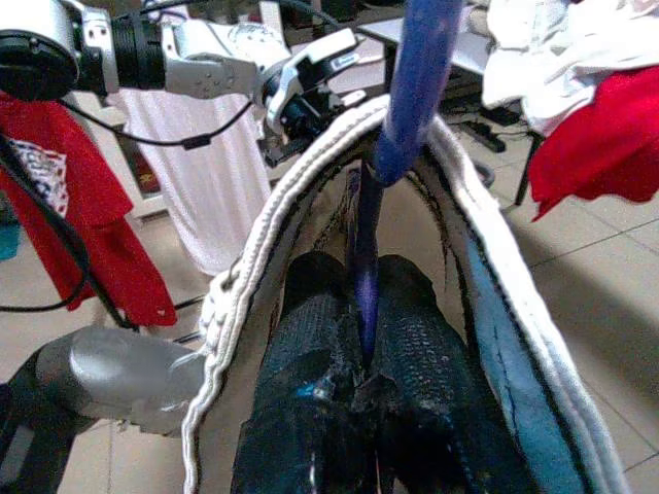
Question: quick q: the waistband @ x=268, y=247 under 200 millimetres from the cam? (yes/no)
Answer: yes

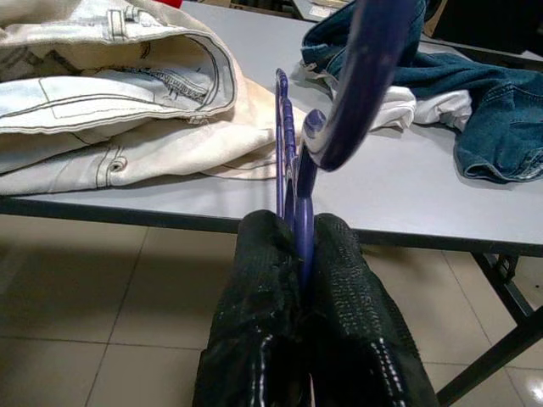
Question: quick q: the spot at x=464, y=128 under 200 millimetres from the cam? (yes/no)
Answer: no

